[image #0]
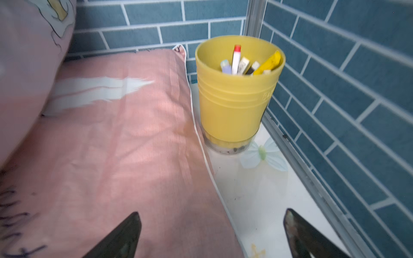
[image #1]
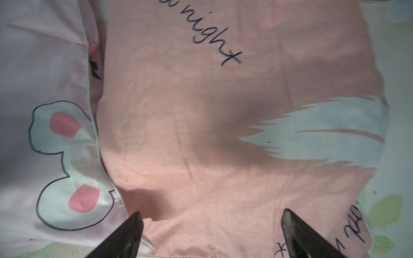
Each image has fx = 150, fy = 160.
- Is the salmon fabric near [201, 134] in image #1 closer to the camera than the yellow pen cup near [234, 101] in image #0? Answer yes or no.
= yes
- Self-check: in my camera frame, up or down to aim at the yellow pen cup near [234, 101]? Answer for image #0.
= up
